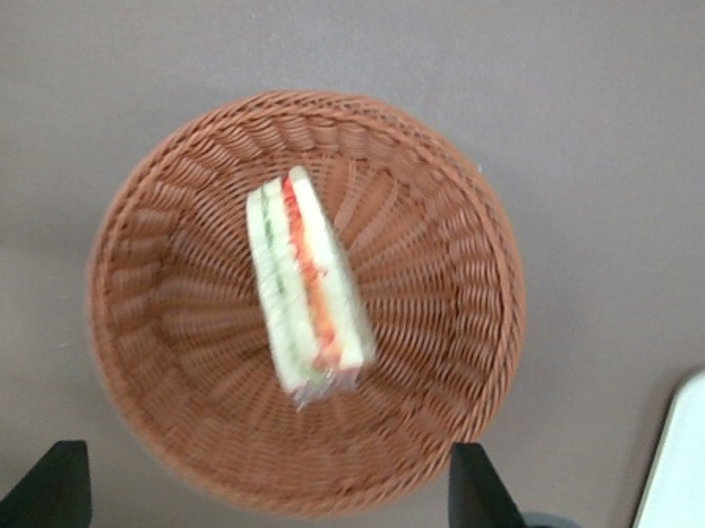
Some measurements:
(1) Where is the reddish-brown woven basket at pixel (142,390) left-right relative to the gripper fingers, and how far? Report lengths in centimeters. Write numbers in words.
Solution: eleven centimetres left
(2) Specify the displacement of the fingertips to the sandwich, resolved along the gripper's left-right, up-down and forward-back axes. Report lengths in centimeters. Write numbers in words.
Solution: one centimetre right / zero centimetres up / twenty centimetres forward
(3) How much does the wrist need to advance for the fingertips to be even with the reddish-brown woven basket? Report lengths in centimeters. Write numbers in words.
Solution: twenty-six centimetres
